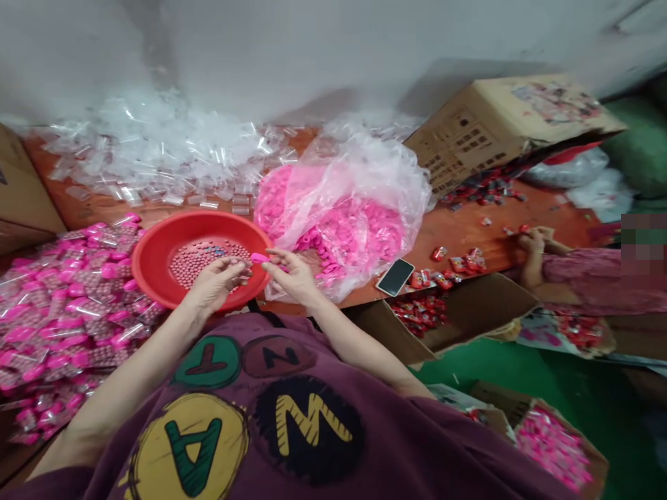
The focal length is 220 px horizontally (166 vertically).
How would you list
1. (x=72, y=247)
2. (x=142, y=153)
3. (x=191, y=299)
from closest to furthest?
(x=191, y=299) → (x=72, y=247) → (x=142, y=153)

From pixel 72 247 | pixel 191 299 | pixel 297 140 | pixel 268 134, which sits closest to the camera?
pixel 191 299

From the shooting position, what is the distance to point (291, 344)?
310mm

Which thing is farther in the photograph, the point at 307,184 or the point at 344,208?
the point at 344,208

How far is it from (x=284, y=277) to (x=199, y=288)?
5.50 inches

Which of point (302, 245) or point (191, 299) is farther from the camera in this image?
point (302, 245)

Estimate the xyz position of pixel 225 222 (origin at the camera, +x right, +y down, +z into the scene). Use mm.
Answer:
(-305, -105, 574)

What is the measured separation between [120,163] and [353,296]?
0.86 m

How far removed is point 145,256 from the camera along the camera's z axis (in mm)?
418

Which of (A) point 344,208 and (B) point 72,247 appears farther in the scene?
(A) point 344,208

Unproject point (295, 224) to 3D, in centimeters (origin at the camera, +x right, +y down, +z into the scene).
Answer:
(-9.9, -9.1, 56.9)

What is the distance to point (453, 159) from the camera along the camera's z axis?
83.2 cm

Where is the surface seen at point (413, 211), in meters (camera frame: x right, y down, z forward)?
(0.216, -0.147, 0.698)

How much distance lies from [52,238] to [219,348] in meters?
0.56

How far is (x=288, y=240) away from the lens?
0.59 metres

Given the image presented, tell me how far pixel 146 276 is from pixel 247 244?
0.29 m

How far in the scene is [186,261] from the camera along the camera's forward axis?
53.6 cm

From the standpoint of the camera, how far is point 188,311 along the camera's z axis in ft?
0.98

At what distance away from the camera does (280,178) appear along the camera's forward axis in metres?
0.62

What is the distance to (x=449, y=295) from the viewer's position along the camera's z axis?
1241 millimetres

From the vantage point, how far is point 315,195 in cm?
57.2

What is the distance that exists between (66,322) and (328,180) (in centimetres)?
74.0

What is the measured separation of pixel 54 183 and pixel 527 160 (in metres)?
1.67
